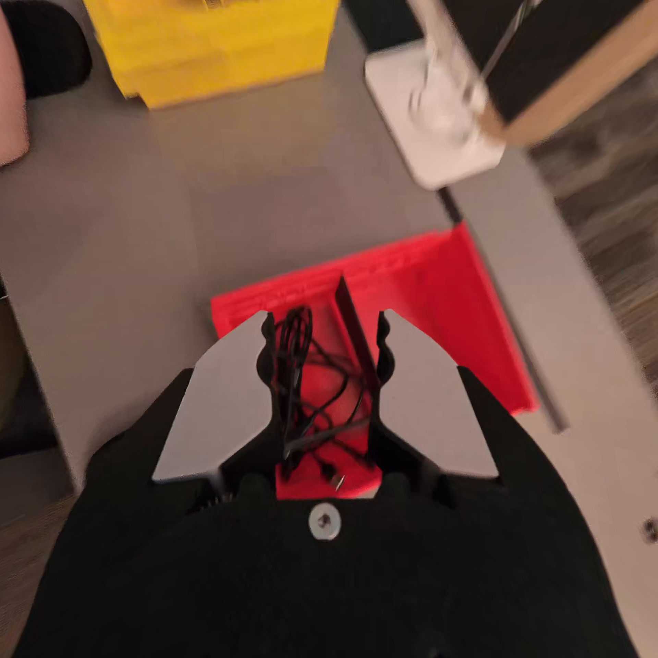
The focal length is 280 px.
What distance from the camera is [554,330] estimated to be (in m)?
0.425

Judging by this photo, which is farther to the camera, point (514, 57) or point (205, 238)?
point (205, 238)

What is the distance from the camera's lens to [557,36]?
233 millimetres

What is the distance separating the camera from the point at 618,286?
1325 mm

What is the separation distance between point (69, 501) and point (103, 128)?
1155mm

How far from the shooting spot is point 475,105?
0.285 metres

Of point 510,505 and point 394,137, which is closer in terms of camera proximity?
point 510,505

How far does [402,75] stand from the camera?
1.441 feet

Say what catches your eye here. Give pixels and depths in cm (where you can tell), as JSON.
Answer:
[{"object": "tangled usb-c cables", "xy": [309, 384]}, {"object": "red bin", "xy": [445, 302], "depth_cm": 36.5}]

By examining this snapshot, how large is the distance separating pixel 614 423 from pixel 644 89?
2276mm

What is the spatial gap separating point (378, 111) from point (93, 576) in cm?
55.4

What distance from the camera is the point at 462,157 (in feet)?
1.430

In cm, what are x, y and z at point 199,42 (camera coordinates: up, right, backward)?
(33.8, -15.3, -32.6)

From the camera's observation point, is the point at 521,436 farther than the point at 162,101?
No

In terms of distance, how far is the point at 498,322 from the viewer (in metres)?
0.300

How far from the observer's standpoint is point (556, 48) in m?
0.236

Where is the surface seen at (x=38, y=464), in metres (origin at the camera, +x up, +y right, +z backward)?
(-0.195, -0.416, -0.396)

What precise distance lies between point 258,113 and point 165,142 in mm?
137
